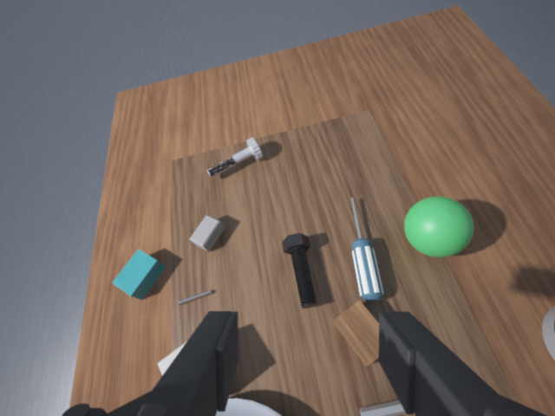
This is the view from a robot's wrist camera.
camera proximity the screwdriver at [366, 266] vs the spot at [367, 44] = The screwdriver at [366, 266].
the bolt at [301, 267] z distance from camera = 28.2 centimetres.
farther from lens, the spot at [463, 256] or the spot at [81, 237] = The spot at [81, 237].
